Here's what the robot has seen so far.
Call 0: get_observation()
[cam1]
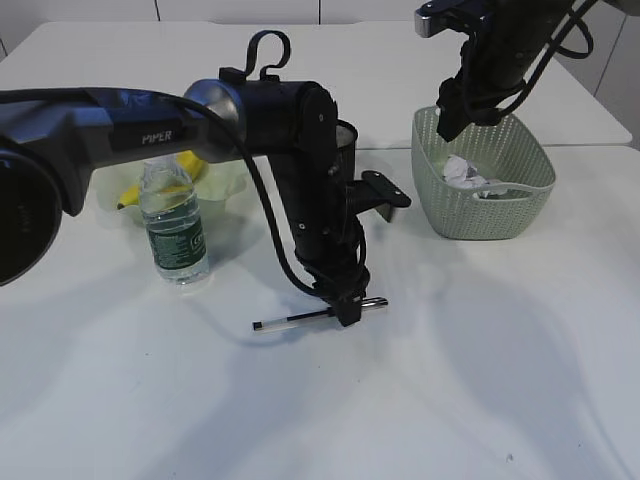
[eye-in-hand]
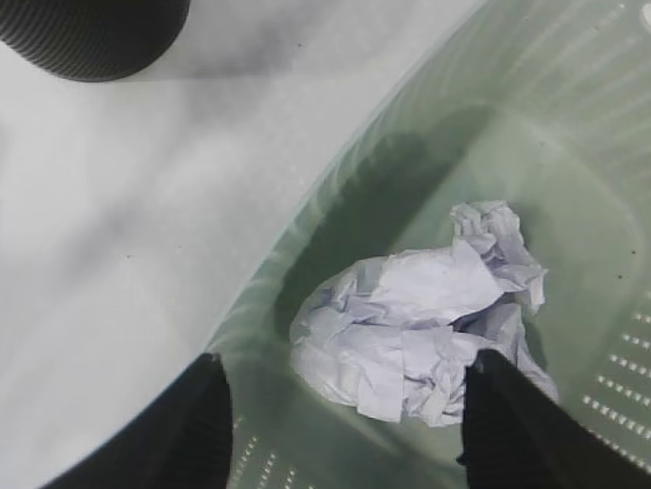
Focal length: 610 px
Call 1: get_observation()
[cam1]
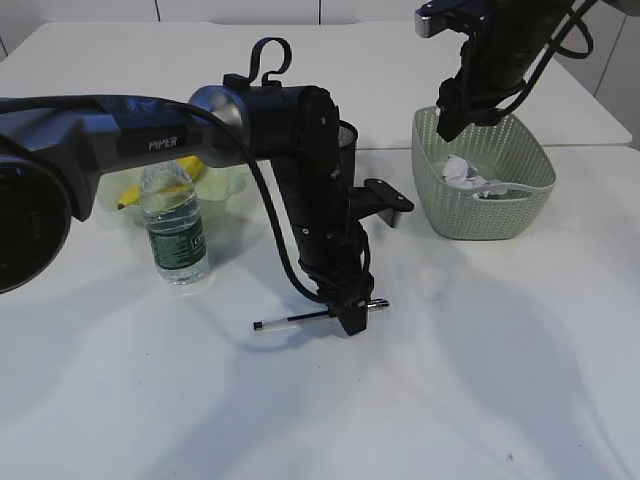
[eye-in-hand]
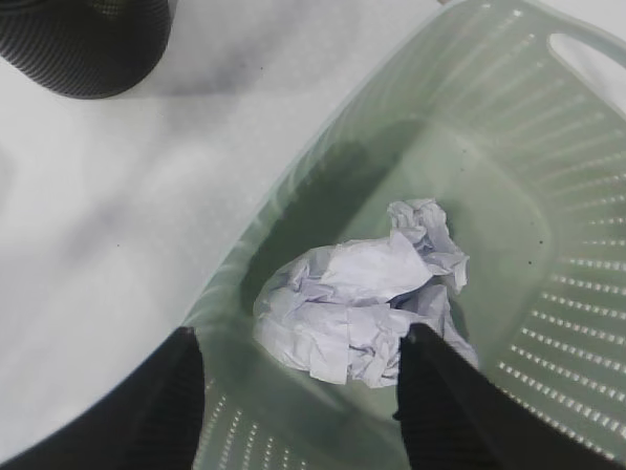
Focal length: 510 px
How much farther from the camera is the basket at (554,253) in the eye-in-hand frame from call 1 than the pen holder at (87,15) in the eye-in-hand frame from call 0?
8.1 centimetres

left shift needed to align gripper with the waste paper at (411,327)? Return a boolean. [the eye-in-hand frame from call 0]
False

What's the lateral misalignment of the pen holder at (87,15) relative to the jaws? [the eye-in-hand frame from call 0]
Left 7.8 centimetres

